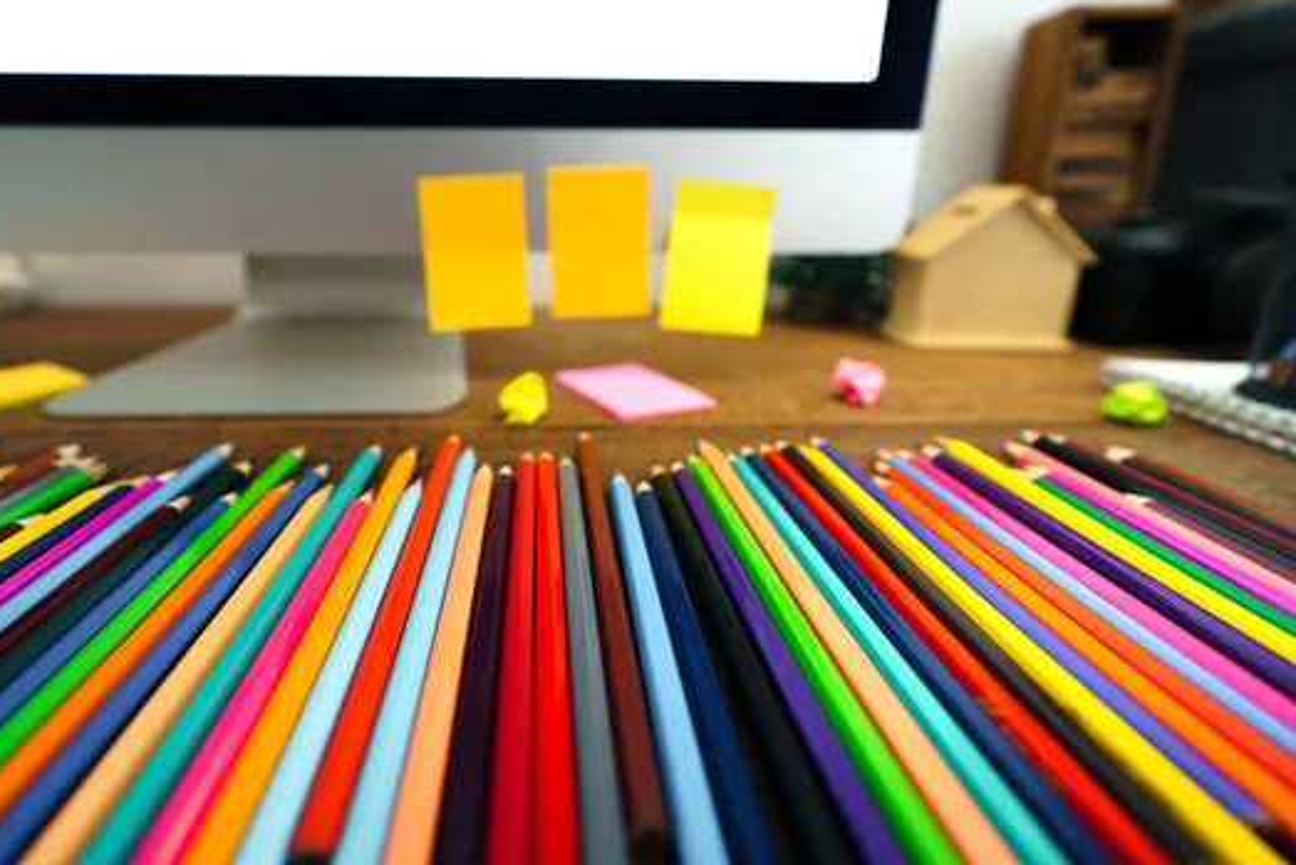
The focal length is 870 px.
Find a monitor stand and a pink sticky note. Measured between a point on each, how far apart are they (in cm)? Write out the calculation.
Monitor stand: pixel (296, 350), depth: about 44.8 cm
Pink sticky note: pixel (635, 392), depth: about 41.4 cm
Difference in the image plane: about 17.3 cm
Depth difference = 44.8 - 41.4 = 3.4 cm
Distance = sqrt(difference in the image plane^2 + depth difference^2) = sqrt(17.3^2 + 3.4^2) = 17.6 cm
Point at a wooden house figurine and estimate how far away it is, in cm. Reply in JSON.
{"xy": [987, 273], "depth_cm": 50.4}
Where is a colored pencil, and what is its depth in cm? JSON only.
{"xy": [623, 675], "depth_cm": 20.4}
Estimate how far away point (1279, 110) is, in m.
0.53
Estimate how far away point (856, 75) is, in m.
0.39
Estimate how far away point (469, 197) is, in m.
0.38
